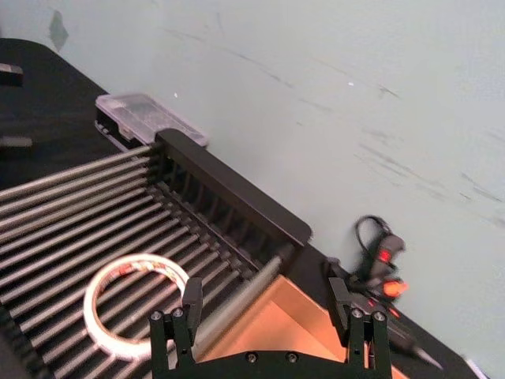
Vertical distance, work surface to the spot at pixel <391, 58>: 22.7 centimeters
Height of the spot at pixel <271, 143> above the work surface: 8.3 centimeters
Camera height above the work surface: 26.7 centimeters
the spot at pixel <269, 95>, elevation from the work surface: 13.8 centimeters
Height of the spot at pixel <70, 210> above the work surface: 1.9 centimeters
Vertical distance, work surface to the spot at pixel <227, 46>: 16.9 centimeters
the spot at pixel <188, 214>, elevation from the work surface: 0.0 centimeters
